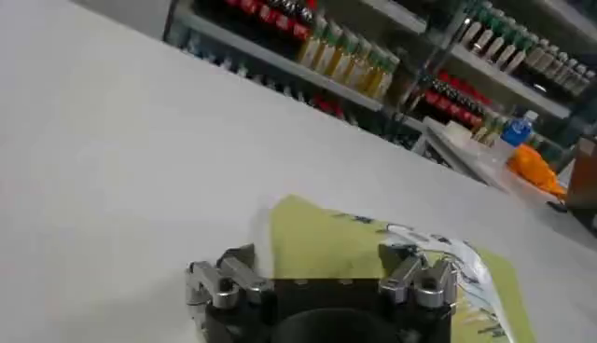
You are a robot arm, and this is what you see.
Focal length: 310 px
* **depth of the spot at pixel (337, 34):** 122 cm.
* **greater camera distance (the spot at pixel (176, 311), the spot at pixel (154, 138)):** The spot at pixel (154, 138).
* **nearest pick (the spot at pixel (443, 215), the spot at pixel (220, 205)):** The spot at pixel (220, 205).
* **distance from camera to the spot at pixel (24, 76):** 28 cm.
* **the spot at pixel (280, 219) distance from lens:** 28 cm.
